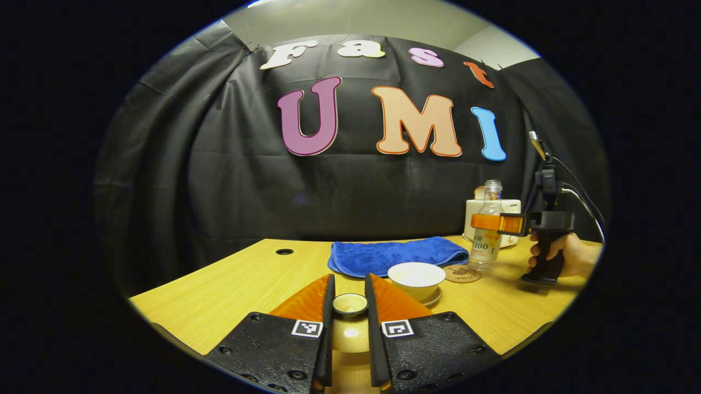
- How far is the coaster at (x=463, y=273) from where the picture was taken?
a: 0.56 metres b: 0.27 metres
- b
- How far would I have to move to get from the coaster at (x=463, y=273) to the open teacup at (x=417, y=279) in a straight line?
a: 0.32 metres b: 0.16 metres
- b
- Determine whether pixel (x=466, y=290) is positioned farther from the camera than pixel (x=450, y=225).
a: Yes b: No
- b
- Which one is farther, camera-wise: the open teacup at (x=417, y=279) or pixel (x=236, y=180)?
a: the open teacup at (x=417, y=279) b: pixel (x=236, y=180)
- b
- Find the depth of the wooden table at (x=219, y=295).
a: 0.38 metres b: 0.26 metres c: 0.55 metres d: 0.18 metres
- d
